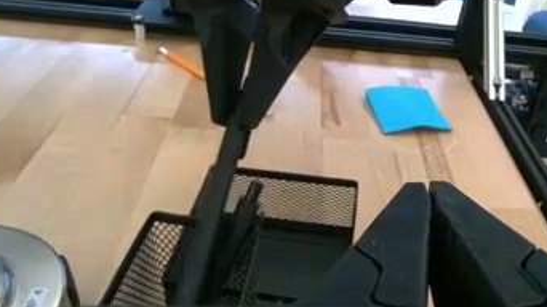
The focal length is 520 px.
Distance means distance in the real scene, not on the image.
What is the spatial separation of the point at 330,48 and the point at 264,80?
42.4 centimetres

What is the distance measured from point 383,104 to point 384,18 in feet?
0.74

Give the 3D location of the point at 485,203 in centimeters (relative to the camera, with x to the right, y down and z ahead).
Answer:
(18.1, 4.4, 42.5)

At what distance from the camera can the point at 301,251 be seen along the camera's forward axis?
1.234ft

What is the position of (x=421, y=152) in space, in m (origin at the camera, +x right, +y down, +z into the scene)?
(0.142, 0.000, 0.481)

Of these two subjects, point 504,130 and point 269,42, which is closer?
point 269,42

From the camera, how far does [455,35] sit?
66.4cm

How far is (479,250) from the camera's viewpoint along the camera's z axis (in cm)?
7.0

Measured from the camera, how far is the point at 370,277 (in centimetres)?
6.5

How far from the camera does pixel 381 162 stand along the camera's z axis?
1.534 feet

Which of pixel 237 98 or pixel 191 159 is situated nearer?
pixel 237 98

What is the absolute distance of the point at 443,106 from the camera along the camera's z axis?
55.5 centimetres

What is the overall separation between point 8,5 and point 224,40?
51.3 cm

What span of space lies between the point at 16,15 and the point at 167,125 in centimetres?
30.1

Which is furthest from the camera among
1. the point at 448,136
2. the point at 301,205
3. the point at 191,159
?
the point at 448,136

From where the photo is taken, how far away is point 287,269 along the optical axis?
36.4 cm

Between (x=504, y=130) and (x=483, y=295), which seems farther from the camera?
(x=504, y=130)

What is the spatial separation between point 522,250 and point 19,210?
0.40 meters

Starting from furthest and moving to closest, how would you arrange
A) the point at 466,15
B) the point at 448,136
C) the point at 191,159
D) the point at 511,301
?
the point at 466,15, the point at 448,136, the point at 191,159, the point at 511,301

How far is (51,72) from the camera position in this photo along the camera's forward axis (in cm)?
57.2

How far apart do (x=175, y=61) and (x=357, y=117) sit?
8.69 inches

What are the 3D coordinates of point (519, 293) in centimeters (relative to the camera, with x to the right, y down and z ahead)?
(2.9, 1.7, 5.9)

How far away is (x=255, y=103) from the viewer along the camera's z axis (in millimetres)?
257
